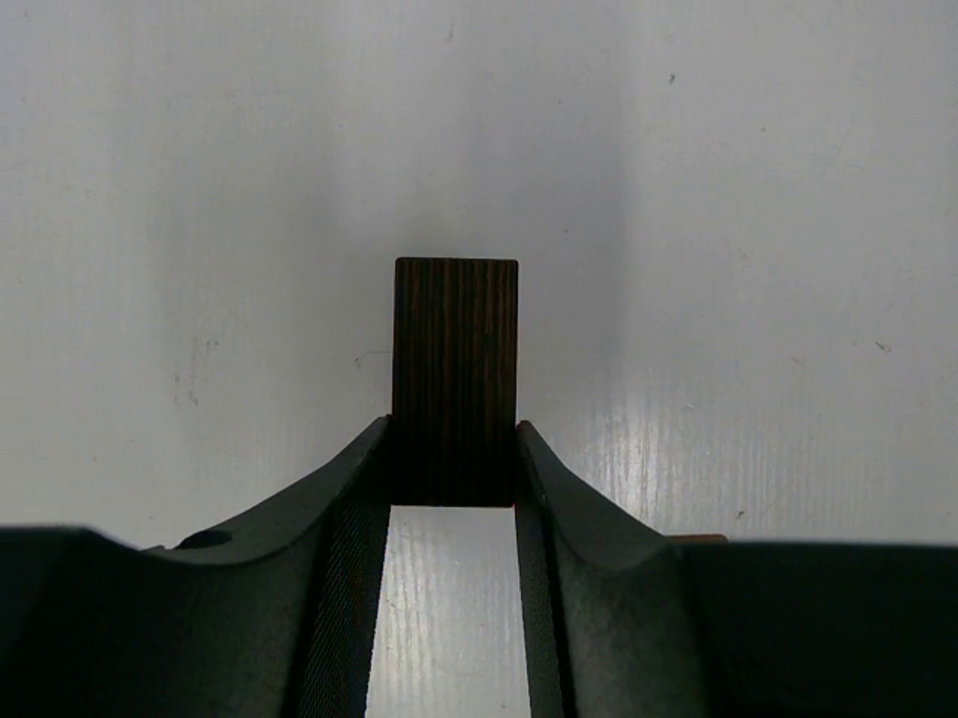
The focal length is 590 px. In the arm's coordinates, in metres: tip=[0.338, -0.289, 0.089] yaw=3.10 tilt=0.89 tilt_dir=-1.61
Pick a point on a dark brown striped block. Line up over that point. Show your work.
Dark brown striped block: at (457, 305)
Spot straight below the gripper: (453, 432)
Offset right in the picture ≈ 0.001 m
Offset up in the picture ≈ 0.031 m
Picture right, in the arm's axes = (cos(yaw), sin(yaw)) = (cos(3.10), sin(3.10)) = (-0.999, 0.042)
Picture up, in the arm's axes = (-sin(yaw), cos(yaw)) = (-0.042, -0.999)
Move = offset right × picture right + offset up × picture up = 0.001 × (-0.999, 0.042) + 0.031 × (-0.042, -0.999) = (-0.002, -0.031) m
New position = tip + move = (0.338, -0.289) + (-0.002, -0.031) = (0.336, -0.320) m
Distance to move = √((-0.002)² + (-0.031)²) = 0.031 m
Already lined up (within 0.02 m)? 0.031 ≥ 0.02, so no
